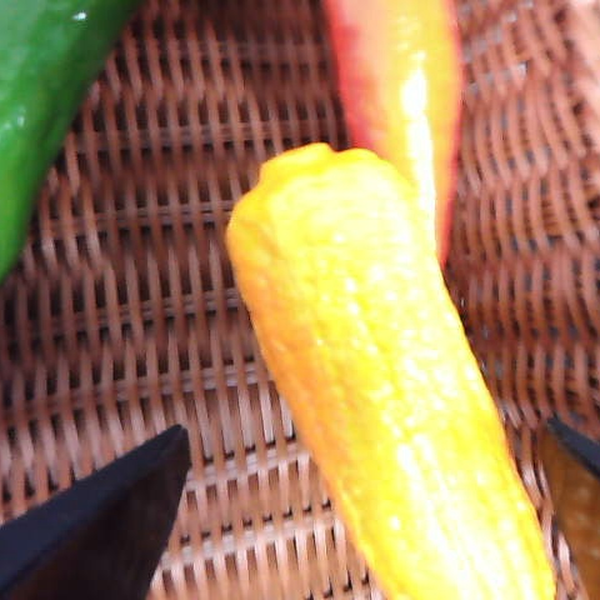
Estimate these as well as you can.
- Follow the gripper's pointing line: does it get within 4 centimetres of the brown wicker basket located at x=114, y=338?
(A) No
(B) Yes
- A
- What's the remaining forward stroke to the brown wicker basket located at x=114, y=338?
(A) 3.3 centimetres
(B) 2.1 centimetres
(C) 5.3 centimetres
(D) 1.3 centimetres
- A
